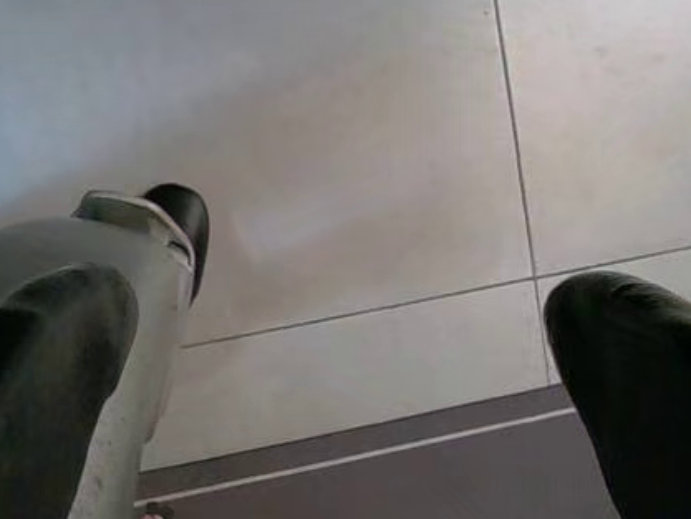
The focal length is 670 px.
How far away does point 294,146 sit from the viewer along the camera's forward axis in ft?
1.961

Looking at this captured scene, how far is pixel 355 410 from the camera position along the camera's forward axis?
25.47 inches

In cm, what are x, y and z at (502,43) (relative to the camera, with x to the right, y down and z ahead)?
(14.1, -19.5, 61.2)

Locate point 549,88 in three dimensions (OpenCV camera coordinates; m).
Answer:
(0.185, -0.157, 0.626)

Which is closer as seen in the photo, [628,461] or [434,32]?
[628,461]

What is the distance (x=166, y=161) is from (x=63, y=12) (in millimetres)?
153

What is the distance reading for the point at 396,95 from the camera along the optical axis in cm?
60.5

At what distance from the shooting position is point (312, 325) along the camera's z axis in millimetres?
630

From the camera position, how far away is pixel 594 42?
623 mm

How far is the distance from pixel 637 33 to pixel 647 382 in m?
0.630

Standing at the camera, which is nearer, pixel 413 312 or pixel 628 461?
pixel 628 461

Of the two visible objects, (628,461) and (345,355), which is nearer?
(628,461)

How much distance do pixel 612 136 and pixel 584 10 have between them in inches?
4.63

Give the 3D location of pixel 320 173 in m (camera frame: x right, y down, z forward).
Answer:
(-0.023, -0.078, 0.607)

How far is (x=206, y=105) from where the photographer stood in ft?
1.894

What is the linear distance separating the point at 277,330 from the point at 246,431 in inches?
3.95

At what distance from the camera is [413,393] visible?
0.654 m

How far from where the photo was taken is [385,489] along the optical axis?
654 millimetres

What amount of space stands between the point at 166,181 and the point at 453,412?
347 millimetres

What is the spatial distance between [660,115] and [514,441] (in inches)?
13.24

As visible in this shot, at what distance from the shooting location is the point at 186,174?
586mm
